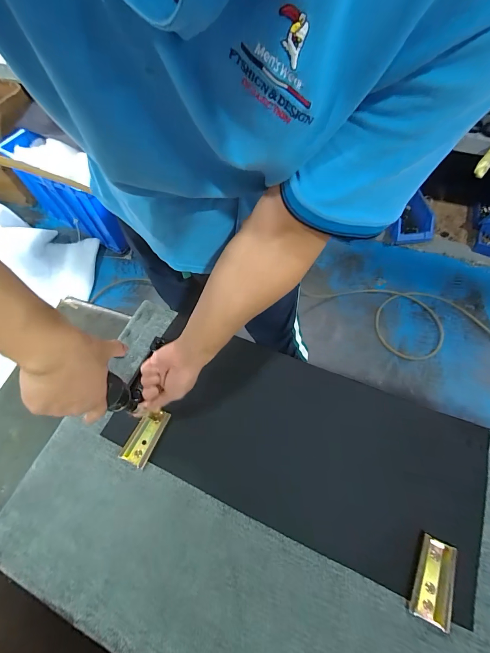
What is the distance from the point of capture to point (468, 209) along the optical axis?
4.581 feet

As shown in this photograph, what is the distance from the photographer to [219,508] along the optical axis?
462 millimetres

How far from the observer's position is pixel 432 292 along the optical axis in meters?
1.297

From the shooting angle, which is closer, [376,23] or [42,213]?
[376,23]

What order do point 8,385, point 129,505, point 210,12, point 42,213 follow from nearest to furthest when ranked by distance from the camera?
point 210,12 → point 129,505 → point 8,385 → point 42,213

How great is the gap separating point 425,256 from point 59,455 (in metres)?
1.484

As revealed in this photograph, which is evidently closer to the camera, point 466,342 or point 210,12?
point 210,12

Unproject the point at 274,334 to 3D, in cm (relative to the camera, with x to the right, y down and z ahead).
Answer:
(6.6, 1.8, 69.5)

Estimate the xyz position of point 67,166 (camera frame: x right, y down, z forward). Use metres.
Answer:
(-0.776, -0.700, 1.352)

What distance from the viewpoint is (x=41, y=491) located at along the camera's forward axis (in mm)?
486

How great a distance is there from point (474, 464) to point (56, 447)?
679mm

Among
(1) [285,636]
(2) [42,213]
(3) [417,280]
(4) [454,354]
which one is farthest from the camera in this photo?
(2) [42,213]

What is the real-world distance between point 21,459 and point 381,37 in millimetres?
847

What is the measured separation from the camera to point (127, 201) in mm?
398

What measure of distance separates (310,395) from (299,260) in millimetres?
583

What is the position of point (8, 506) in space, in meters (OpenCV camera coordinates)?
(-0.367, 0.280, 0.479)

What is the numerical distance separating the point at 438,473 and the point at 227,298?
0.474 meters

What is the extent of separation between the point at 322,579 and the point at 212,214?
50.5 cm

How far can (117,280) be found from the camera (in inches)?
56.89

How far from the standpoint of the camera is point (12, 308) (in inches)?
9.47

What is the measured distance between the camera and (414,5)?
0.440ft

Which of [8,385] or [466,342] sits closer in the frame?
[8,385]

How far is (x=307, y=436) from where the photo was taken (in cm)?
78.9
